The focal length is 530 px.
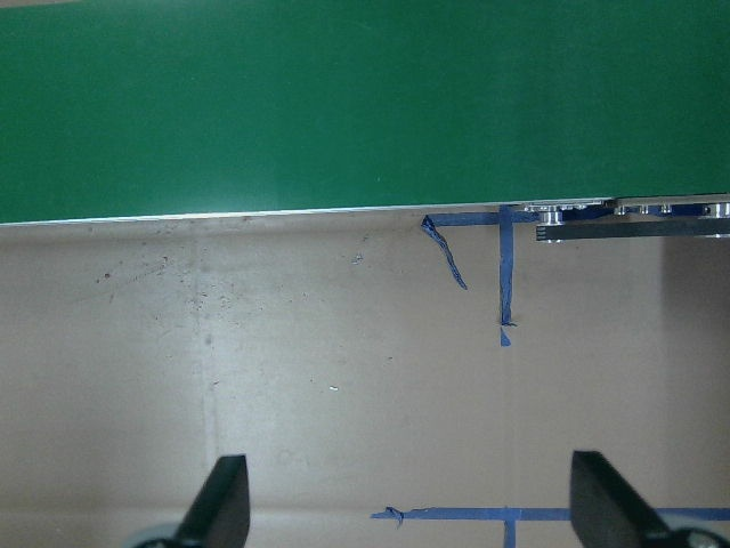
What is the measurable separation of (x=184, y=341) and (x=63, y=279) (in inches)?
4.62

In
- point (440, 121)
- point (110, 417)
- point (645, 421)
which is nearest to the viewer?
point (440, 121)

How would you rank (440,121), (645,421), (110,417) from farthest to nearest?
(110,417) > (645,421) > (440,121)

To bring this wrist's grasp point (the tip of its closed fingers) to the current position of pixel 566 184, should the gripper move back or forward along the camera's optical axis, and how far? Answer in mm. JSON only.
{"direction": "forward", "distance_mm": 177}

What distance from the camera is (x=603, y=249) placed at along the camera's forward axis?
0.411 meters

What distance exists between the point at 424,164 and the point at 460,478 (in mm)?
258

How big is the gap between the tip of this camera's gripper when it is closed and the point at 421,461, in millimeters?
295

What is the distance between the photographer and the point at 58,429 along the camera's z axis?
1.516ft

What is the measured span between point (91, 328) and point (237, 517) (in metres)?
0.377

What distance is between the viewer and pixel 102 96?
36.2cm

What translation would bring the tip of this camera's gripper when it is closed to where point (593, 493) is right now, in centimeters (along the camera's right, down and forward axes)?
(4.4, -0.4, -3.0)

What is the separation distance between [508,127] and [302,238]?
181mm

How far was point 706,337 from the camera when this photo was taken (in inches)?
16.14

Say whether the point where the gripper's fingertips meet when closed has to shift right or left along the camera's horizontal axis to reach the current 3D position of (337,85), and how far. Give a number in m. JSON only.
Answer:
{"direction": "left", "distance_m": 0.032}

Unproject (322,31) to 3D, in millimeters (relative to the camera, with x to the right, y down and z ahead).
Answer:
(-30, -159, 347)

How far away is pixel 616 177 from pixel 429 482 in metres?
0.275

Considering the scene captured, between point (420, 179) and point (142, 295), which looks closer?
point (420, 179)

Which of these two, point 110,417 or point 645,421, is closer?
point 645,421

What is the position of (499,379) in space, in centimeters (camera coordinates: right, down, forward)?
(10.6, 8.5, 42.6)

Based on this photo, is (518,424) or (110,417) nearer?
(518,424)

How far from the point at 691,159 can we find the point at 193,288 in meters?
0.374

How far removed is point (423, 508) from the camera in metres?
0.439

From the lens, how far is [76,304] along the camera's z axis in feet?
1.480

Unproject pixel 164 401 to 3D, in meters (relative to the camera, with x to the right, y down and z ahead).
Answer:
(-0.172, 0.108, 0.452)

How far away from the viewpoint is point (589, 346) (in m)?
0.418

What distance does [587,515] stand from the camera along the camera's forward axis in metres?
0.134

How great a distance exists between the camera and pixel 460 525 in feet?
1.436
